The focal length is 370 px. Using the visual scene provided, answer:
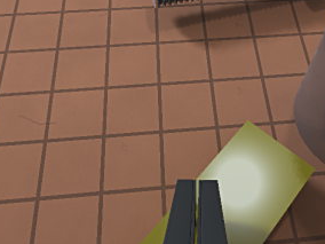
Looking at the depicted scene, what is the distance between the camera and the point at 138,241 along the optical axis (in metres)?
0.162

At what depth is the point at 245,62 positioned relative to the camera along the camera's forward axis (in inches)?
7.77

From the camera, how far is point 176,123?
18.4 cm

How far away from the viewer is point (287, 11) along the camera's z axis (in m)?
0.211

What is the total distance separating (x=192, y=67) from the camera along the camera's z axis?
0.652 feet

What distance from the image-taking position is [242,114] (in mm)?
184

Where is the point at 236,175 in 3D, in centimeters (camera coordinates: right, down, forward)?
(3.0, 2.1, 14.8)

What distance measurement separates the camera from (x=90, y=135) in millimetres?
185

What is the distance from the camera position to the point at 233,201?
144 millimetres

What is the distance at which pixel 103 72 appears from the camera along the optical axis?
0.201 meters

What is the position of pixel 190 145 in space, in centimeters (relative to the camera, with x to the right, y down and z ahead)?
(1.4, 1.1, 17.9)
